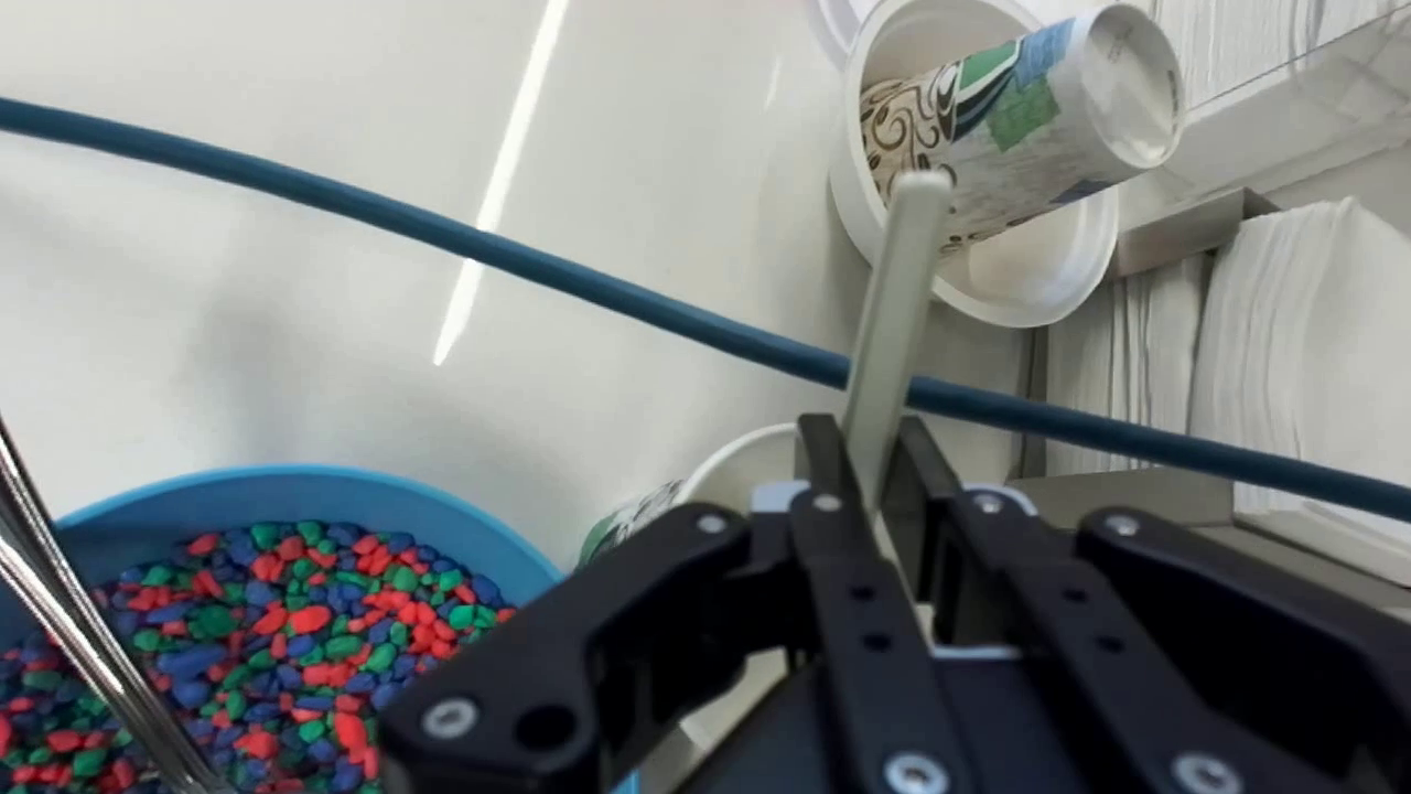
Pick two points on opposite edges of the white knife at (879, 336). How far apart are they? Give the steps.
Physical span ≈ 1.1 cm
Opposite edges: (858, 332), (916, 345)
Apparent span = √((916 − 858)² + (345 − 332)²) = 59 px
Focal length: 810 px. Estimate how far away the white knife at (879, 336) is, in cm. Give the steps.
Depth = focal length × physical span ÷ apparent span = 810 × 1.1 ÷ 59 = 15.1 cm
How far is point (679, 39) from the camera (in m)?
0.344
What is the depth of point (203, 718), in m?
0.211
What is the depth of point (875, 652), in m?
0.088
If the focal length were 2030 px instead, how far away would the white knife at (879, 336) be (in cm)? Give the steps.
Depth = focal length × physical span ÷ apparent span = 2030 × 1.1 ÷ 59 = 37.8 cm
